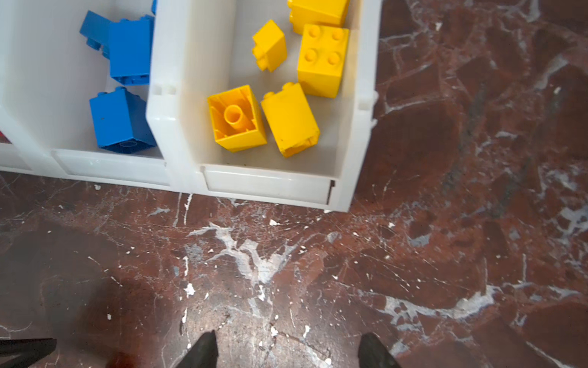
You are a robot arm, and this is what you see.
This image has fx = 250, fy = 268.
> Point [36, 258] — depth?
237 millimeters.
> From this vantage point, how far off is point [426, 163]?
215 millimeters.
> If I drew a straight line from point [426, 163] to point [293, 302], how long would it be?
155 millimeters.
> Point [220, 118] or point [359, 32]: which one is nearer the camera?
Point [359, 32].
> Length of the straight line joining point [359, 32] and point [509, 262]?
200 millimeters.
> In this image, which is closer: point [509, 262] or point [155, 62]?
Point [155, 62].
> Can you tell how far point [293, 302] is from the camera?
215 millimeters.
